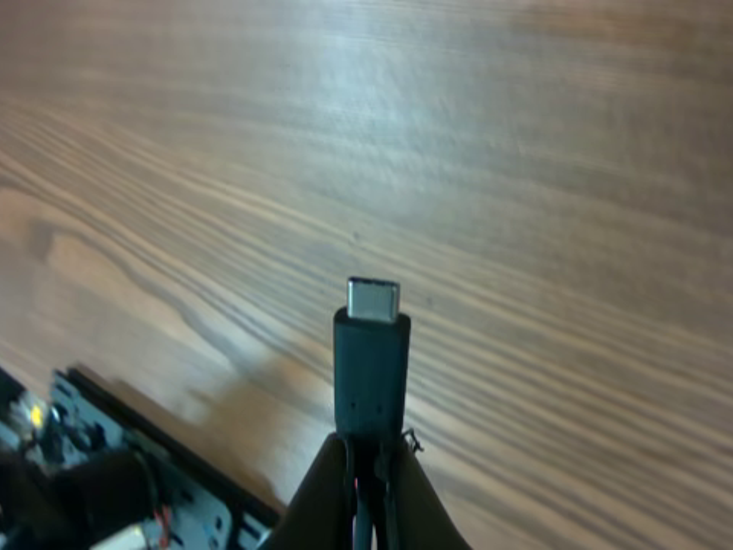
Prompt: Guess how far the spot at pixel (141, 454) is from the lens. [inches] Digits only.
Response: 15.2

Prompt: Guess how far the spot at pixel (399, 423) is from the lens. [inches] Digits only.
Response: 3.5

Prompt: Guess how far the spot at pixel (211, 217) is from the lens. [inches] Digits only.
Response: 15.0

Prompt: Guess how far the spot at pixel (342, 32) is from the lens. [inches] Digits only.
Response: 12.6

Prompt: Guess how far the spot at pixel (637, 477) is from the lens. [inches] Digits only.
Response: 9.9

